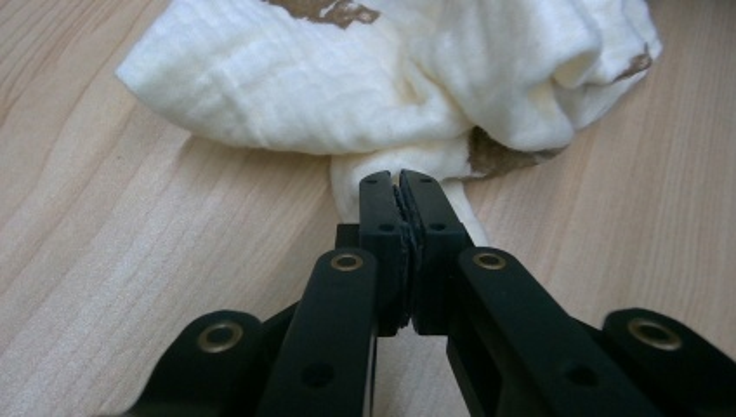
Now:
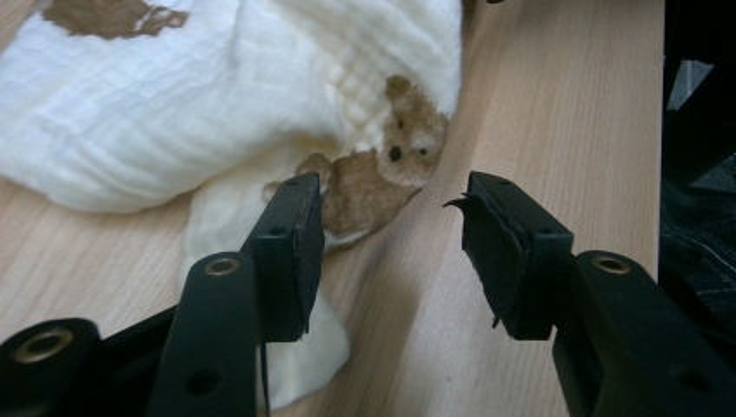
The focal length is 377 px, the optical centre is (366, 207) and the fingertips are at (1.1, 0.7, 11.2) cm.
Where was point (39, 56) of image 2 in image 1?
[230, 5]
